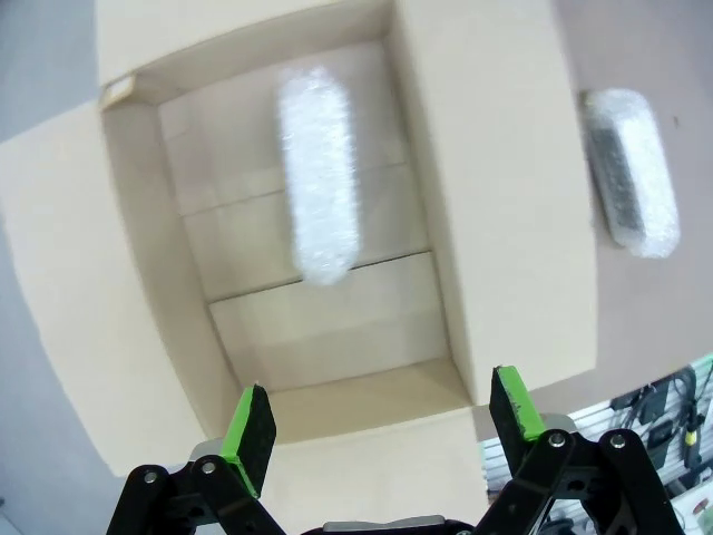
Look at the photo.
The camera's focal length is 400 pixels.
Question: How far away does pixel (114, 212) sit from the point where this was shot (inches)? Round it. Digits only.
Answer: 11

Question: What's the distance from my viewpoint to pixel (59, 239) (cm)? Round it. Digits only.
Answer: 28

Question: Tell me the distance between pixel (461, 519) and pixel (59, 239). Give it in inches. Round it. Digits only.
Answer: 18

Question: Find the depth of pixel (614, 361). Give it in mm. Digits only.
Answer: 446

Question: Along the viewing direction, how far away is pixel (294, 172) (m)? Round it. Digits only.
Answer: 0.30

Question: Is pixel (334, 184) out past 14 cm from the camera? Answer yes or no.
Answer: Yes

